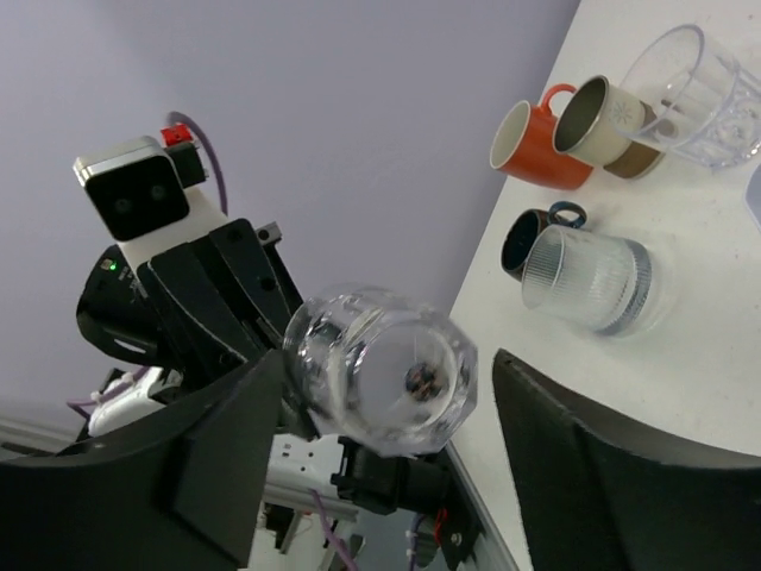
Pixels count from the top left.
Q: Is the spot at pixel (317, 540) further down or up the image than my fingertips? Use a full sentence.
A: The spot at pixel (317, 540) is further down in the image.
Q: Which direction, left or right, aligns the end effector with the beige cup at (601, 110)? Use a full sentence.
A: In the photo, the beige cup at (601, 110) is found to the right of the gripper.
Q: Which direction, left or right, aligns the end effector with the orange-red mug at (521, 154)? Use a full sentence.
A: In the photo, the orange-red mug at (521, 154) is found to the right of the gripper.
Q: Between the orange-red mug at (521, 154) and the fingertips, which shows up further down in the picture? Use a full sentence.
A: In the picture, the fingertips appear further down.
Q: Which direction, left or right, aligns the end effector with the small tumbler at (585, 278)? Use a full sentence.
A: In the photo, the small tumbler at (585, 278) is found to the right of the gripper.
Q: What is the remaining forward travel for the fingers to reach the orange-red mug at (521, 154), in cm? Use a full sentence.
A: The fingertips would draw even with the orange-red mug at (521, 154) after a forward move of 37.1 centimeters.
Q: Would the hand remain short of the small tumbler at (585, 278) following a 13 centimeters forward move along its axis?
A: yes
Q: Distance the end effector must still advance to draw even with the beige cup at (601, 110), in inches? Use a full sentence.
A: The forward offset of the beige cup at (601, 110) from the gripper's fingertips along the approach axis is 12.0 inches.
